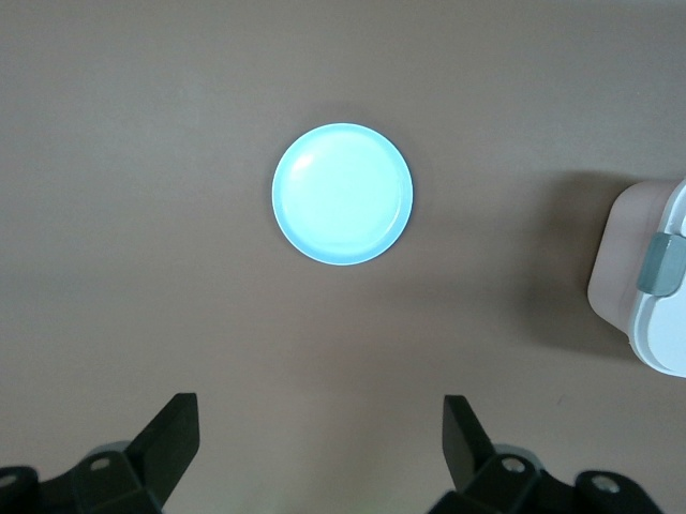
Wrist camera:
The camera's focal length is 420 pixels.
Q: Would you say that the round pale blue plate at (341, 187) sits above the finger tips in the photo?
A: Yes.
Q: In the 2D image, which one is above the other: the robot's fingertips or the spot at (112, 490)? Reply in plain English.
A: The robot's fingertips appear above the spot at (112, 490) in the 2D image.
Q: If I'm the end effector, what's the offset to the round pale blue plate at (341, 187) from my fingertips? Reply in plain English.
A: The fingertips will meet the round pale blue plate at (341, 187) after a gripper-frame move of 0.3 centimetres to the right, 12.6 centimetres up and 40.8 centimetres forward.
